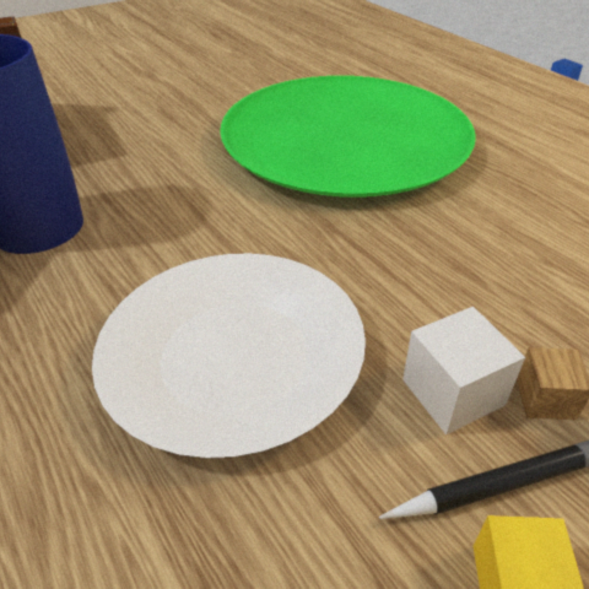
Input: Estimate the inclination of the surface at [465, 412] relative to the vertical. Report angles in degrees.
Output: 0
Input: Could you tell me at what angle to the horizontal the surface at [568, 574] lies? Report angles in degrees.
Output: 0
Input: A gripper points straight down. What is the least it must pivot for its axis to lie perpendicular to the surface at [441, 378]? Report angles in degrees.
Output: 90
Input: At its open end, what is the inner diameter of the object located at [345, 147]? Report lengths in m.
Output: 0.246
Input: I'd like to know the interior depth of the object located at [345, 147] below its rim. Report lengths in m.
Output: 0.017
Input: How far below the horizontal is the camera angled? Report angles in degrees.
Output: 43
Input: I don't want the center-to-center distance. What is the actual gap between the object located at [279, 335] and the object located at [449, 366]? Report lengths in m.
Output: 0.025
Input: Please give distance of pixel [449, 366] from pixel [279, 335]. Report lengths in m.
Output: 0.118
